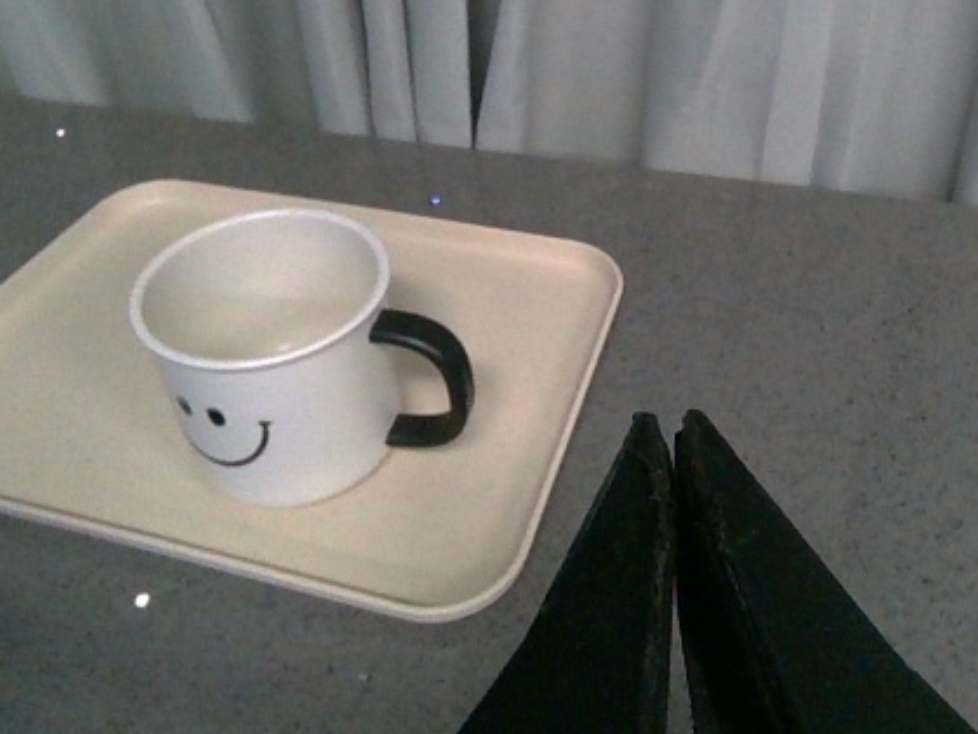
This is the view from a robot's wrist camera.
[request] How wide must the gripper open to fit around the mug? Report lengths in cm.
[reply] 8.5 cm.
